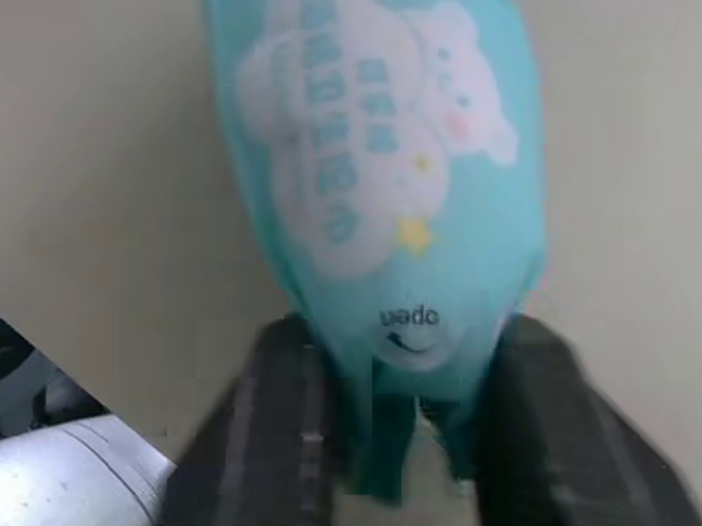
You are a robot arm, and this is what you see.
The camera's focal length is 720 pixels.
Estimate the camera's range to the teal wipes packet at <367, 123>. Answer in a sentence.
Along the camera's viewing axis, the teal wipes packet at <367, 123> is 7.9 centimetres out.
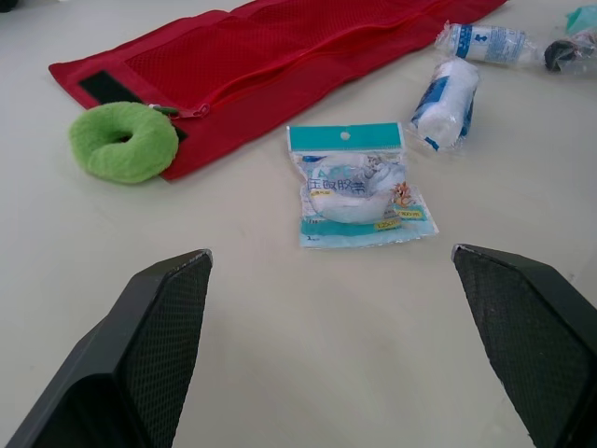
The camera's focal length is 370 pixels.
Estimate the camera's range to the spot at pixel <249, 112>. Answer in a sentence.
Along the camera's viewing axis, the spot at pixel <249, 112> is 26.5 centimetres out.
